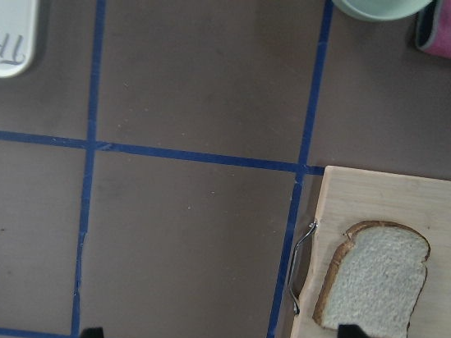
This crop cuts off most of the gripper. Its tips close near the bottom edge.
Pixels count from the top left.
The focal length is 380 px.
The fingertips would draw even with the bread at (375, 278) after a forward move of 0.26 metres.
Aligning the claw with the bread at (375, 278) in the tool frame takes 0.19 metres to the right and 0.06 metres down.
